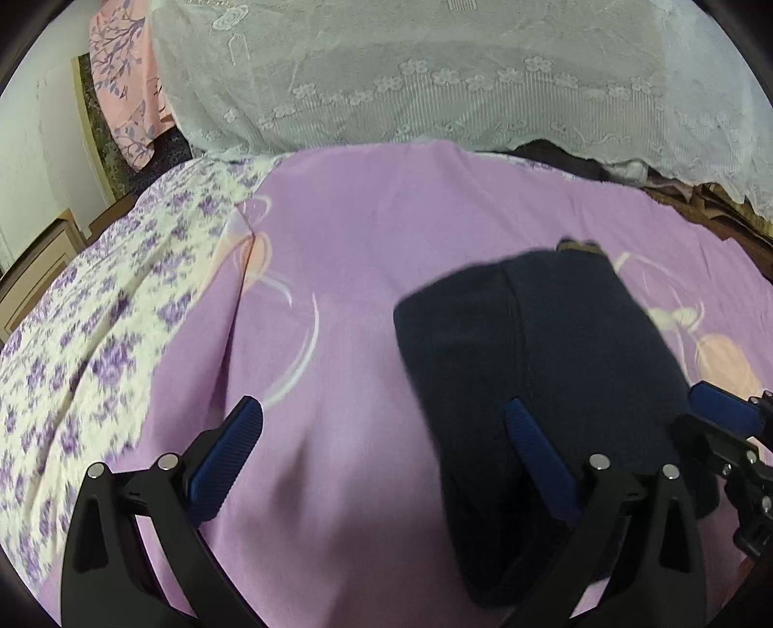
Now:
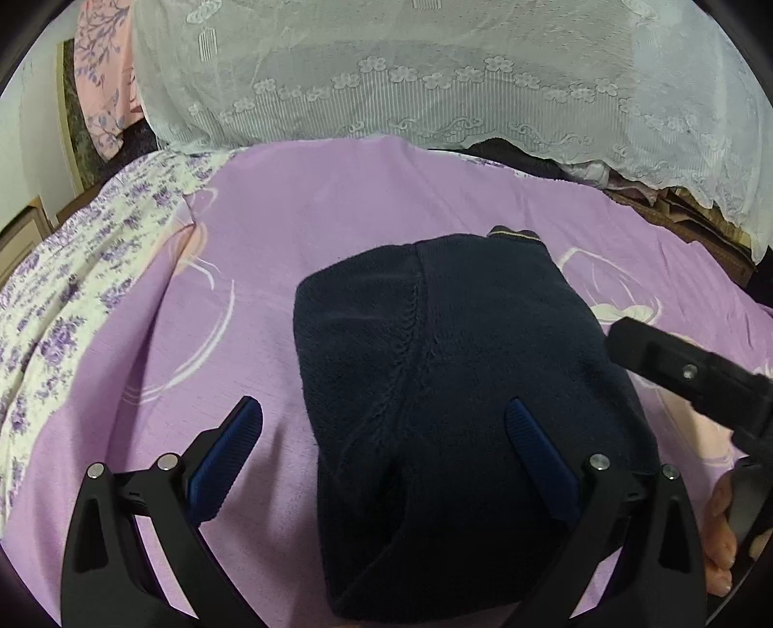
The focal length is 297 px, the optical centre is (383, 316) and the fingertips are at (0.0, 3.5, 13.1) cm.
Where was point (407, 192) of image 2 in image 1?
[470, 201]
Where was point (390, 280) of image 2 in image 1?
[486, 300]
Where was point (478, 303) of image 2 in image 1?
[566, 322]
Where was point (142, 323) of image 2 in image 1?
[219, 341]
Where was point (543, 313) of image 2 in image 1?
[614, 326]
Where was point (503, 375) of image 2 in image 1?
[590, 387]
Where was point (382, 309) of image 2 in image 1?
[485, 329]
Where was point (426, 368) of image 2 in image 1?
[532, 383]
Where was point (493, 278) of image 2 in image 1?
[575, 296]
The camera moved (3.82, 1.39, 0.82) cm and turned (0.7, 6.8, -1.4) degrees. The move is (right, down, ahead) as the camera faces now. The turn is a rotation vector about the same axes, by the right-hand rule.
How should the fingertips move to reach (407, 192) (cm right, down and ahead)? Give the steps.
Match in image 1: (470, 201)
Lens distortion: too large to triangulate
Depth ≈ 31.2 cm
Right of the camera ≈ 2.7 cm
Down from the camera ≈ -13.8 cm
From the fingertips = (right, down, depth) − fingertips = (2.7, -13.8, 31.2) − (0.0, 3.5, 13.1) = (2.7, -17.3, 18.1) cm
If I closed now, would that point be between the fingertips? no
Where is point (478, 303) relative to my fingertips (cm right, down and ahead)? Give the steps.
Match in image 1: (566, 322)
Lens distortion: too large to triangulate
Depth ≈ 15.4 cm
Right of the camera ≈ 5.1 cm
Down from the camera ≈ -0.7 cm
From the fingertips = (right, down, depth) − fingertips = (5.1, -0.7, 15.4) − (0.0, 3.5, 13.1) = (5.1, -4.2, 2.3) cm
If I closed now, would that point be between the fingertips? no
